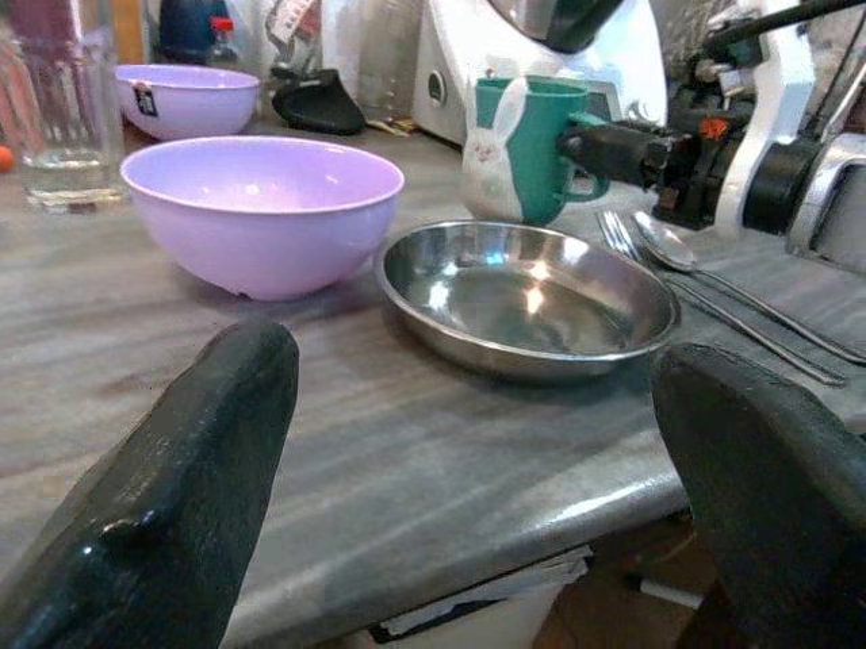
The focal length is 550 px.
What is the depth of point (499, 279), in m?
0.319
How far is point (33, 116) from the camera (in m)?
0.341
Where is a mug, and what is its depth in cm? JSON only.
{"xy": [516, 179], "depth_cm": 34.8}
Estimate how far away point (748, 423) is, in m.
0.074
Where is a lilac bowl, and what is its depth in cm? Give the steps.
Position in the image: (268, 217)
Edges: (142, 218), (391, 218)
Size in pixels = 391 - 142 = 249 px
Actual size ≈ 11.6 cm
Depth = focal length · actual size / size in pixels = 550 · 11.6 / 249 = 25.6 cm
